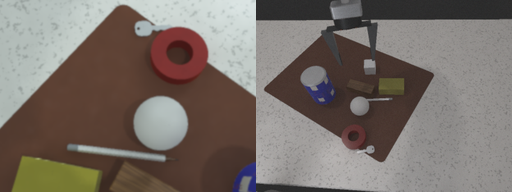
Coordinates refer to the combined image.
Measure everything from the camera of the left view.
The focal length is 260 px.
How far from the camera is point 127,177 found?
0.256 m

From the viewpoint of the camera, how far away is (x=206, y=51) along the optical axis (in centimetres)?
30.1

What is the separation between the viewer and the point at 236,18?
0.334 metres

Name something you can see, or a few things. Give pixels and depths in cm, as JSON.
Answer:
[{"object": "key", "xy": [148, 28], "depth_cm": 32.9}, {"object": "ball", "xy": [160, 123], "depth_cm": 24.1}, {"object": "pencil", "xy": [120, 153], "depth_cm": 28.3}]

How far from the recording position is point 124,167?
259 millimetres

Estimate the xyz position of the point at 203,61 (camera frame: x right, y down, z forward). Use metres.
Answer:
(0.088, -0.040, 0.297)

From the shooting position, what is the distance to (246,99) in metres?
0.302

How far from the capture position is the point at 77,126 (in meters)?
0.300

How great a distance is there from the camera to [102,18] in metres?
0.340

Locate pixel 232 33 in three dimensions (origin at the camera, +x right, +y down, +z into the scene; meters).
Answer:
(0.136, -0.080, 0.328)

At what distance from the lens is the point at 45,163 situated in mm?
260
